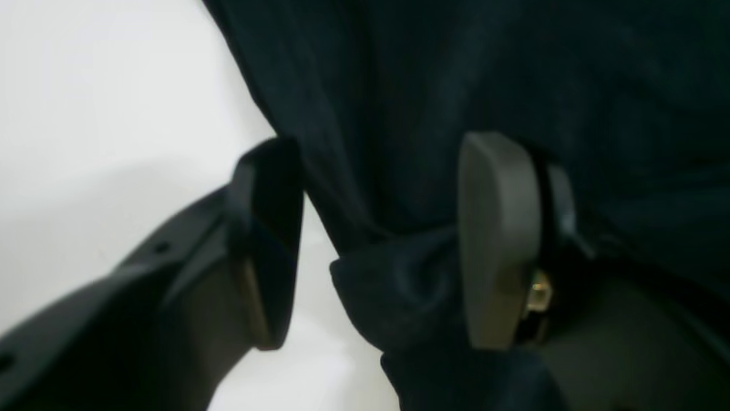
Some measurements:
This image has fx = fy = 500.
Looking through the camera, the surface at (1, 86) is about 22.0 cm away.
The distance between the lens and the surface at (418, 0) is 15.2 cm.
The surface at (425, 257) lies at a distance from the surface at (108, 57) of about 14.3 cm.
